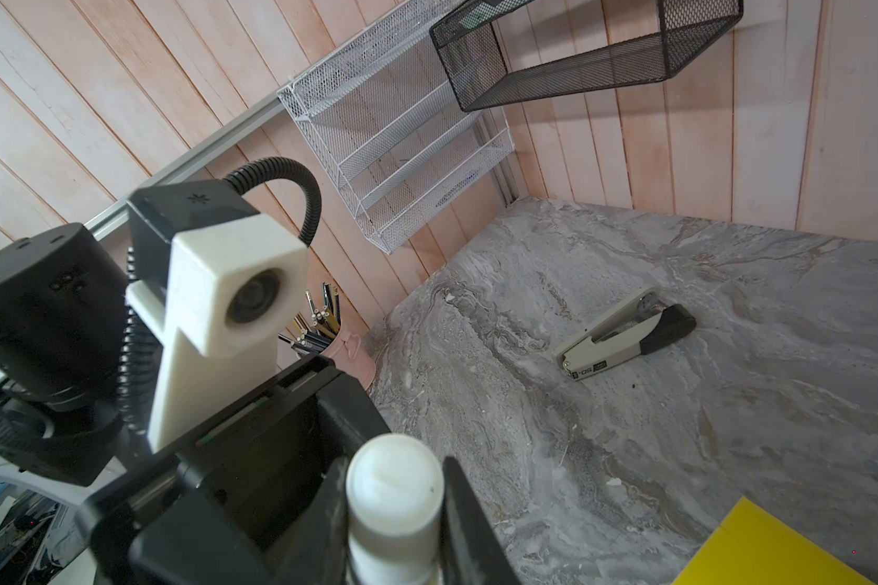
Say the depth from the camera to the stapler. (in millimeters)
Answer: I'd say 410mm.
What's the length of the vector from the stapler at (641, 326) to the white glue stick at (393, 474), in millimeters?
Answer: I'd say 442mm.
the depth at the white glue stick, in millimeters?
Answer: Estimated at 78mm.
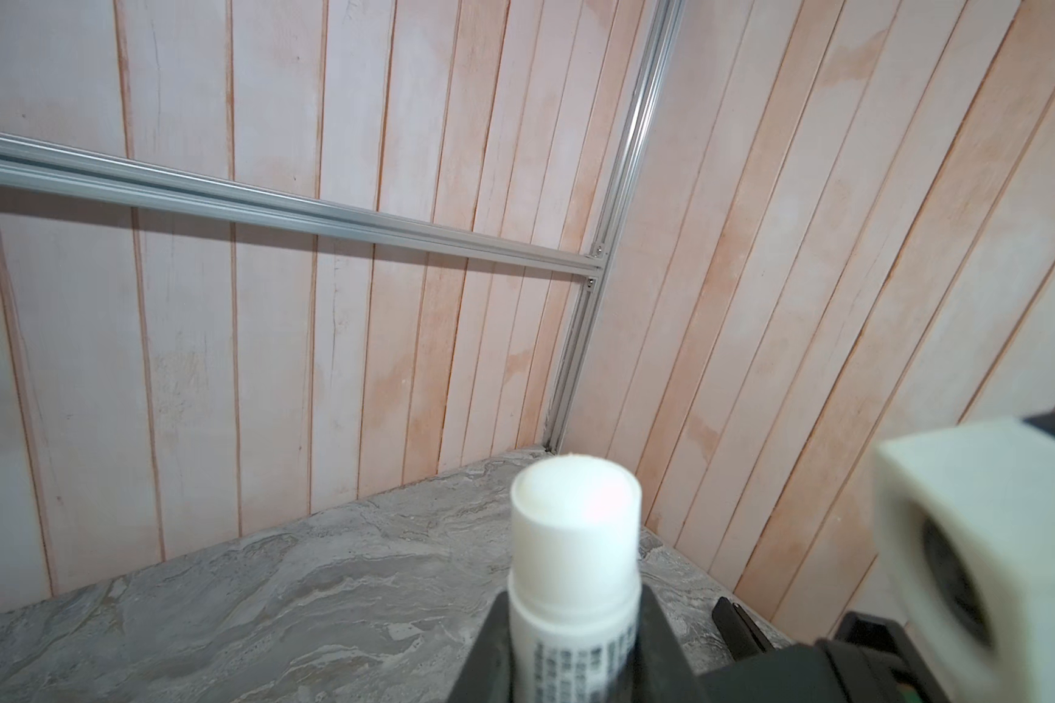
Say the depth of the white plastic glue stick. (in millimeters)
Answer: I'd say 69mm.
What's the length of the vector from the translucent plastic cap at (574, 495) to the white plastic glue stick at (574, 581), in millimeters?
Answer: I'd say 13mm.
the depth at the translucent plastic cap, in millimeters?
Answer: Estimated at 72mm.
